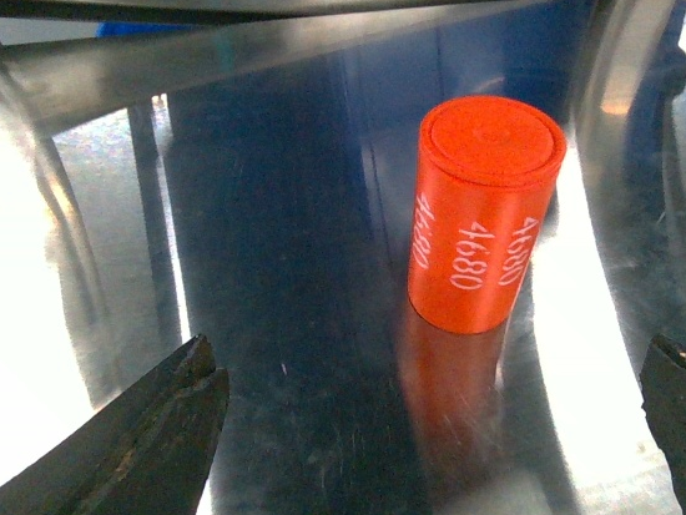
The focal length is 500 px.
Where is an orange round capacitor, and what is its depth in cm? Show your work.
Position in the image: (492, 151)
Edges: (415, 209), (541, 219)
Size in pixels = √((541 - 415)² + (219 - 209)²) = 126 px
Real size ≈ 4.3 cm
Distance from the camera = focal length × real size / size in pixels = 500 × 4.3 / 126 = 17.1 cm
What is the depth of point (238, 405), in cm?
18.7
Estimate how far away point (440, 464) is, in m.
0.173
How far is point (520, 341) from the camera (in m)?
0.210
